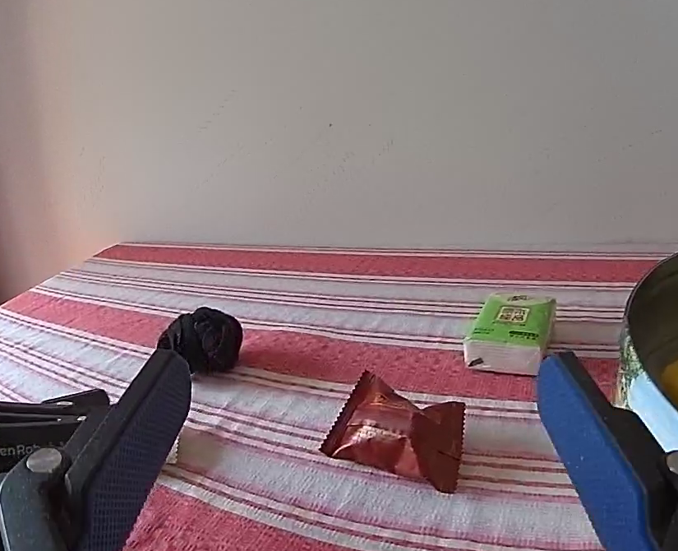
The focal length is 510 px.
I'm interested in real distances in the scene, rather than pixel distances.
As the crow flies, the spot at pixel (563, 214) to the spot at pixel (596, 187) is 4.2 cm.
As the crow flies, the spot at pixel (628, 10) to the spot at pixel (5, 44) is 90.5 cm.
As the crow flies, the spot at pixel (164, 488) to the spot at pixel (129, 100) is 53.2 cm.
